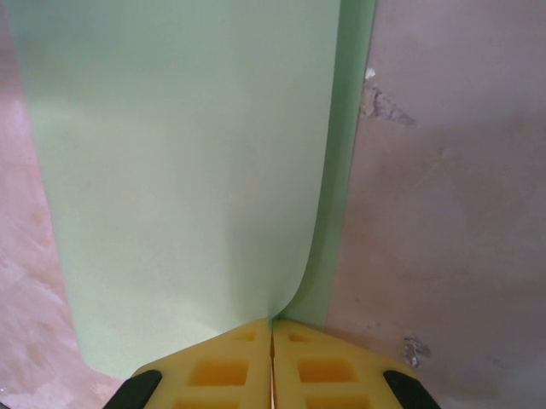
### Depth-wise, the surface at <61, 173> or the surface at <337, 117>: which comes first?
the surface at <337, 117>

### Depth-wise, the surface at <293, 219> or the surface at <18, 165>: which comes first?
the surface at <293, 219>

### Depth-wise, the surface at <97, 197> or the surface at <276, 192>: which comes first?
the surface at <276, 192>

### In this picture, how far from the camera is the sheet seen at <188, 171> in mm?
83 mm

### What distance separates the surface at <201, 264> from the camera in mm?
93 mm

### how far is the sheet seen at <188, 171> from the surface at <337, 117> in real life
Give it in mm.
39 mm

